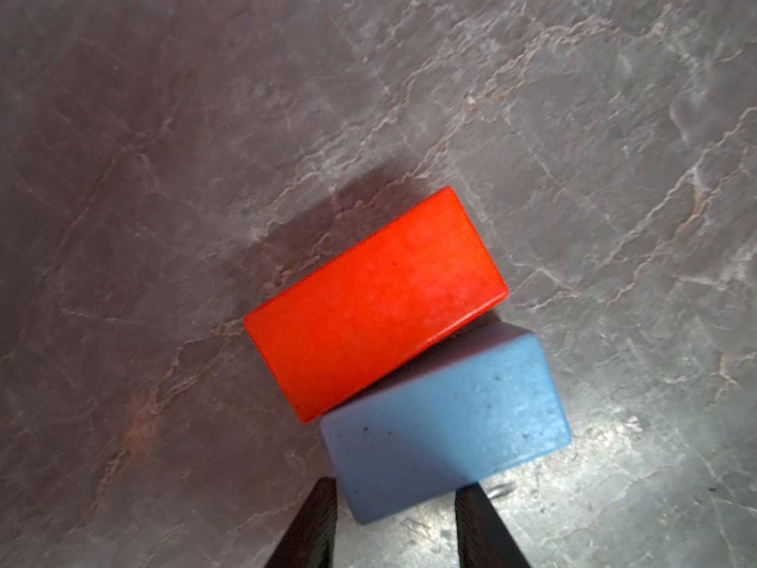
Question: Left of the end effector or right of it, where's the blue block seen at column 443, row 420? Answer in a sentence.
Answer: The lateral correction needed for the blue block seen at column 443, row 420 is to the right.

Question: Based on the wrist camera image, which vertical direction must the end effector shift to point directly at the blue block seen at column 443, row 420? Answer in a sentence.
Answer: For the fingers to point right at the blue block seen at column 443, row 420, the wrist-cam view says move up.

